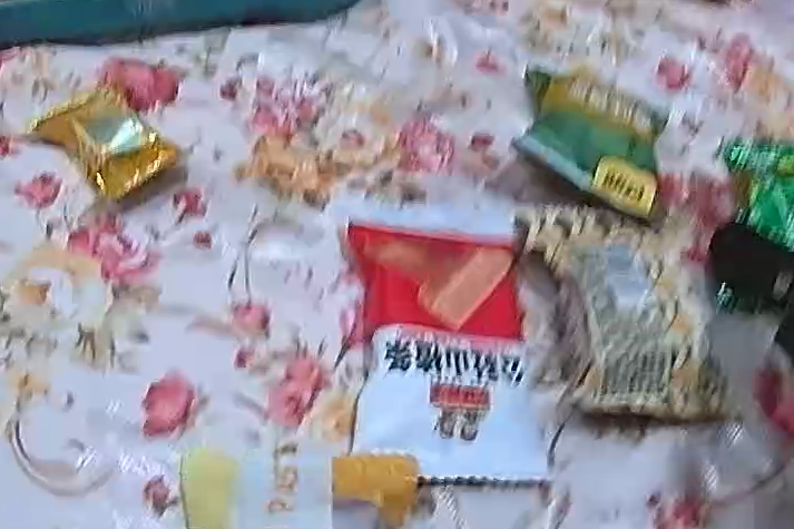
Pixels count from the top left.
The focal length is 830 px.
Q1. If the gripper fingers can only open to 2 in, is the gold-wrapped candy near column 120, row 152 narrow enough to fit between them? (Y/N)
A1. Y.

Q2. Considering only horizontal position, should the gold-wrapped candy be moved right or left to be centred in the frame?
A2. right

